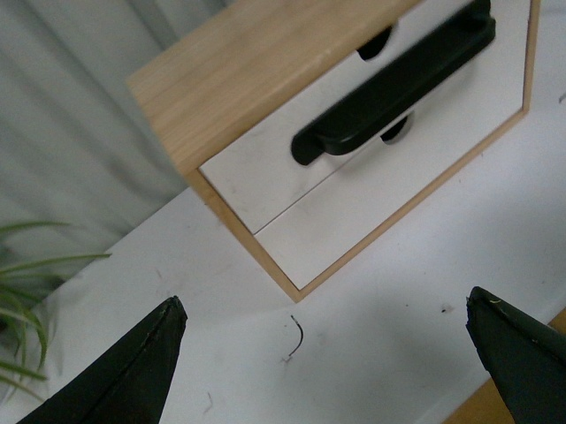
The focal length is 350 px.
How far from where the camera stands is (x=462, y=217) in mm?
348

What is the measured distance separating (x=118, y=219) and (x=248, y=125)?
1.298 feet

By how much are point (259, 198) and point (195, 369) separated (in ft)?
0.690

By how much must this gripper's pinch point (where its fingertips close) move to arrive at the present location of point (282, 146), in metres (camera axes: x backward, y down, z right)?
(-0.149, -0.072, -0.009)

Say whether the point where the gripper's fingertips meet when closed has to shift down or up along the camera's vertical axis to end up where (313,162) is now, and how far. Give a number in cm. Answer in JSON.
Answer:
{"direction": "up", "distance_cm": 6.4}

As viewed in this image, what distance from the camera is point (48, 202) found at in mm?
478

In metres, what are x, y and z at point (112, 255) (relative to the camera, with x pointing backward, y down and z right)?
(-0.545, 0.060, -0.264)

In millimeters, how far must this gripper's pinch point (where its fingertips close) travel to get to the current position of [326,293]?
262

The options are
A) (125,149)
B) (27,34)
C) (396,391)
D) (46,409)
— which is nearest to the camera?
(46,409)

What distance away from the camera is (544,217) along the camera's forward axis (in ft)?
1.037

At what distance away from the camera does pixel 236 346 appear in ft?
1.181

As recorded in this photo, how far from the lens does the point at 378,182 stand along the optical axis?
1.059 feet

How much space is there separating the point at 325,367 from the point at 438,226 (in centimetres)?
17.6

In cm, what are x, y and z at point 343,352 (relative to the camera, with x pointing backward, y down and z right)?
(-31.3, 12.1, 5.4)

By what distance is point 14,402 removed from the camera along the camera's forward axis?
1.406ft

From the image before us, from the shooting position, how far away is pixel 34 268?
0.502 m

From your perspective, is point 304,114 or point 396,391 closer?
point 304,114

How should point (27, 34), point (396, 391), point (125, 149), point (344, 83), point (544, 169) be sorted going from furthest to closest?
point (125, 149) → point (27, 34) → point (544, 169) → point (396, 391) → point (344, 83)

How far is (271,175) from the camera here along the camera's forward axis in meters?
0.259

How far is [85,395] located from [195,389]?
31.8 cm

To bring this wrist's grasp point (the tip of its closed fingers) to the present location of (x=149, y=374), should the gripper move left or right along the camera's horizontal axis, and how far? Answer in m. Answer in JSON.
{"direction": "left", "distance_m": 0.039}

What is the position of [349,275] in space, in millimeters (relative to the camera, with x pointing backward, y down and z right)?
(-359, 59, 68)

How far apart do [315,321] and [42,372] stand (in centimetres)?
36.2

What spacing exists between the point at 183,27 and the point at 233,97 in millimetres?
263

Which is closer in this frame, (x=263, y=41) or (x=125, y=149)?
(x=263, y=41)

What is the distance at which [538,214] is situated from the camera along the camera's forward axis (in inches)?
12.61

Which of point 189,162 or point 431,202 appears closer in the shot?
point 189,162
